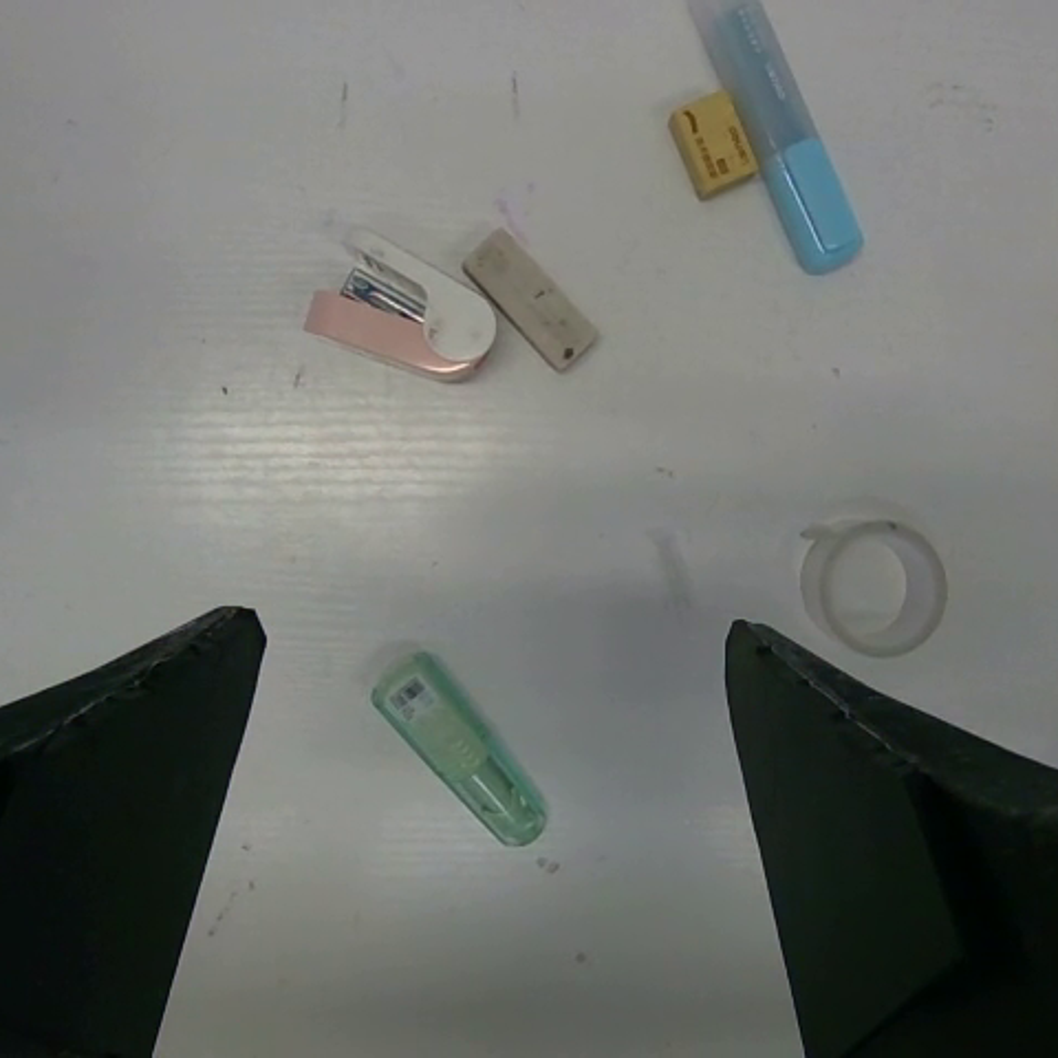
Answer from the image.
Input: What is the real-world size of the green marker at [459, 752] at its longest, in centimetres? Number only.
Output: 9
Input: What's the green marker at [459, 752]'s width, in centimetres? Number only.
Output: 3
Input: In this picture, how far from the camera is the green marker at [459, 752], in centimetres? Number only.
Output: 32
